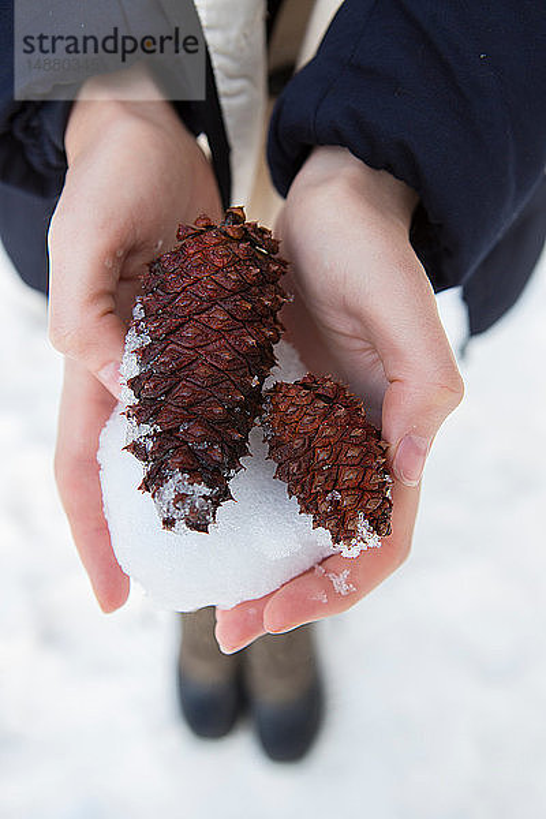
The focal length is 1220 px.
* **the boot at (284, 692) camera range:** 165.2 centimeters
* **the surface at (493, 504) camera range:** 193.0 centimeters
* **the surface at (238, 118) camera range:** 153.8 centimeters
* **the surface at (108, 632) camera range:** 177.0 centimeters
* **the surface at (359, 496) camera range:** 119.5 centimeters
